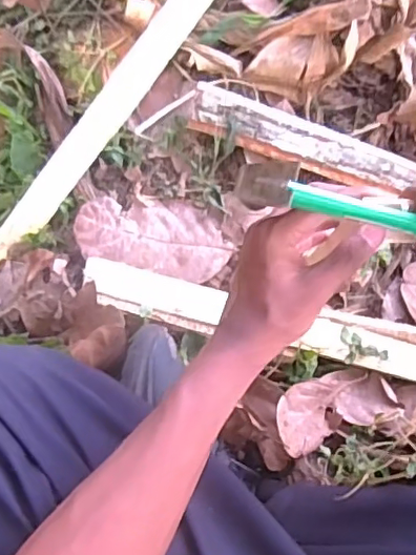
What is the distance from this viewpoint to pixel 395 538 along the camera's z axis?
44.3 centimetres

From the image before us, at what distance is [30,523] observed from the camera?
351 mm

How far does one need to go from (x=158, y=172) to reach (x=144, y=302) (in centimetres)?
14.9

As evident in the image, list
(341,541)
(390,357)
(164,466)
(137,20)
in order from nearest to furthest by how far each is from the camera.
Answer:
(164,466) < (341,541) < (390,357) < (137,20)

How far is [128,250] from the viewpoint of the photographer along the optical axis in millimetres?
589

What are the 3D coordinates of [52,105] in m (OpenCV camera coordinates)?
(-0.153, -0.164, 0.609)

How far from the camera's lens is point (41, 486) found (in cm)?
36.2

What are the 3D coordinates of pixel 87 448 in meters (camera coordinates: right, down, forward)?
(-0.083, 0.117, 0.392)

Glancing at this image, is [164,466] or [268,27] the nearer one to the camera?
[164,466]

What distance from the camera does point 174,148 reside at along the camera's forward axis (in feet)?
2.044

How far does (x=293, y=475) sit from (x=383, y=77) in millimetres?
417

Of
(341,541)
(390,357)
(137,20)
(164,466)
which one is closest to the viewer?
(164,466)

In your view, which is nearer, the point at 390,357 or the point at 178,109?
the point at 390,357

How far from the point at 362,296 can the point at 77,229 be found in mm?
295

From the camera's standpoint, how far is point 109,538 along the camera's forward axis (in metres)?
0.327

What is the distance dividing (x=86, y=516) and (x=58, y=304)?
249mm

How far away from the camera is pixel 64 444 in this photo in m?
0.383

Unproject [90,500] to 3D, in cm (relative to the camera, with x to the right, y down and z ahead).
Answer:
(-7.1, 13.5, 34.0)

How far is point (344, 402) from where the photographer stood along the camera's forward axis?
1.818 ft

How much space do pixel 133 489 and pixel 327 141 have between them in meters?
0.396

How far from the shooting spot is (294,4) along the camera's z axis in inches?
25.03

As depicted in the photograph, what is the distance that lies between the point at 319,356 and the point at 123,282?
19.8cm

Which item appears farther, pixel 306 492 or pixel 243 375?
pixel 306 492
